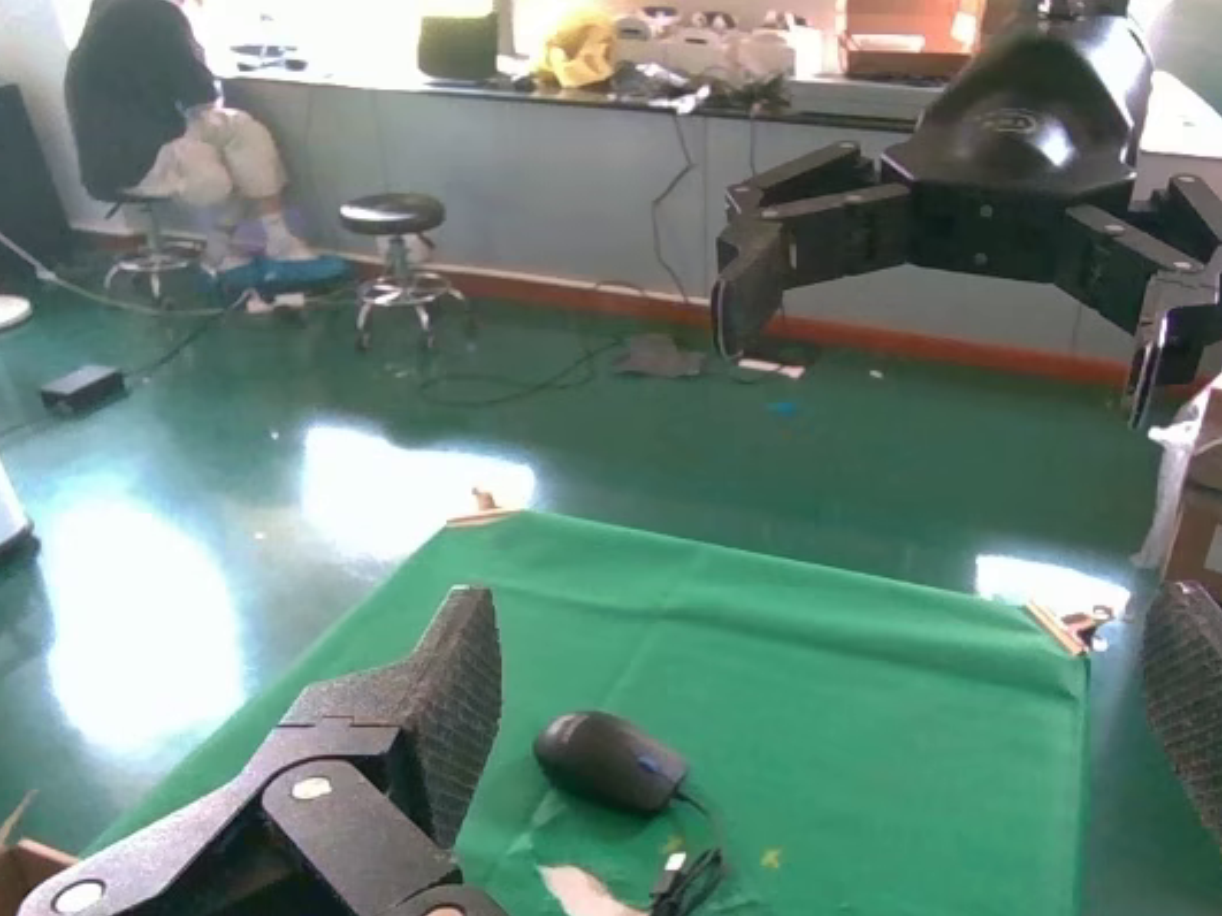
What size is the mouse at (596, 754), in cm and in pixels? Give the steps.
Real size ≈ 10.6 cm
Opposite edges: (539, 732), (682, 789)
Apparent size = √((682 - 539)² + (789 - 732)²) = 154 px
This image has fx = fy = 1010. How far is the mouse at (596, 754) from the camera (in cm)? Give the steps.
Depth = focal length · real size / apparent size = 1010 · 10.6 / 154 = 69.5 cm
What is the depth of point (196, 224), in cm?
417.3
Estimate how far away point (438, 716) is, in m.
0.127
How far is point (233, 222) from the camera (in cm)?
414.7
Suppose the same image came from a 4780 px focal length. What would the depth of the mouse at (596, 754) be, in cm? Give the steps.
Depth = focal length · real size / apparent size = 4780 · 10.6 / 154 = 329.0 cm
